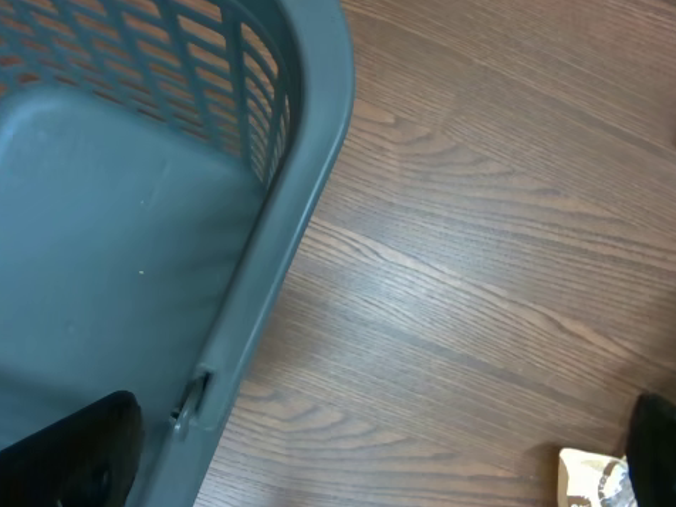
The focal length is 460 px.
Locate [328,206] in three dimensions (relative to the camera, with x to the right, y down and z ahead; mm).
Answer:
(-8, -44, 439)

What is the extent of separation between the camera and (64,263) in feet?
1.34

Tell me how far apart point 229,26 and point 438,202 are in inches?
11.15

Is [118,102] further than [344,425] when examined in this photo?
No

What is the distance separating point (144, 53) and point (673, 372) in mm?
555

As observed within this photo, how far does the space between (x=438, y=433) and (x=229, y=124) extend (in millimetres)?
330

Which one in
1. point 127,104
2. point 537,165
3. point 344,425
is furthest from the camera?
point 537,165

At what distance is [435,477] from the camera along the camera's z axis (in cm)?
42.9

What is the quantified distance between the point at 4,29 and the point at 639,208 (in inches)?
22.09

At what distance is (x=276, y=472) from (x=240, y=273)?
328 millimetres

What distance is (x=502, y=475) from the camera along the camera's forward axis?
434 mm

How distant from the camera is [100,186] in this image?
16.26 inches

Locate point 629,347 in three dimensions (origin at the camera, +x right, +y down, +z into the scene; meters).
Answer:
(0.304, 0.098, 0.453)

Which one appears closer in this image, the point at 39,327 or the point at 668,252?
the point at 39,327

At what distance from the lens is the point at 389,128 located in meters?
0.45

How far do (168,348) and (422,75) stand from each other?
1.146 ft

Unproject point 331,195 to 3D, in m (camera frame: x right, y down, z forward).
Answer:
(-0.005, -0.055, 0.440)

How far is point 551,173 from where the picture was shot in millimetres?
459

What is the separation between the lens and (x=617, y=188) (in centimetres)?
46.3

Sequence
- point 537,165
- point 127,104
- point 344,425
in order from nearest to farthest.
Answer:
point 127,104, point 344,425, point 537,165

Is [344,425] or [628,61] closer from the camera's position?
[344,425]

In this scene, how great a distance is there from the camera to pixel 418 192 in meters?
0.45

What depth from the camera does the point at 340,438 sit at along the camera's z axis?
1.396 feet
